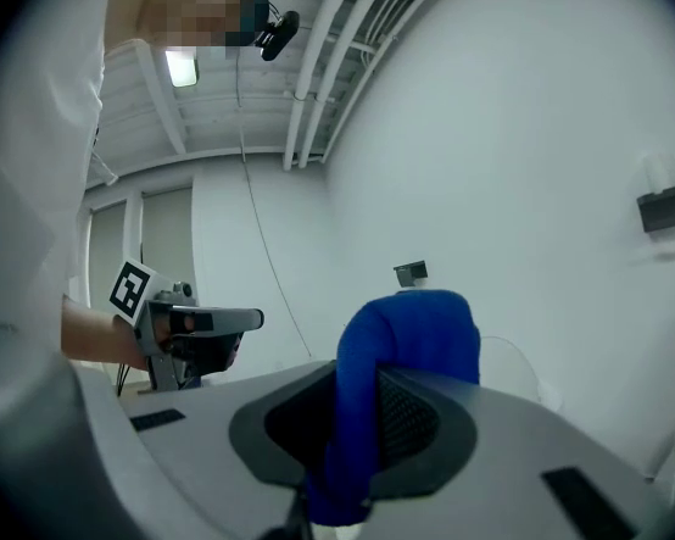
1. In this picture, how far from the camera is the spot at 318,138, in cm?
190.0 centimetres
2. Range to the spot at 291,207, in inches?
80.0 inches
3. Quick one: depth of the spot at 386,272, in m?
1.309 metres
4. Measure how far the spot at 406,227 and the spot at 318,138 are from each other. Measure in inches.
65.8 inches
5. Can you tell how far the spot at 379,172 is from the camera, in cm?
119.7 centimetres
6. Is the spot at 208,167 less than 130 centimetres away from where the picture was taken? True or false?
false
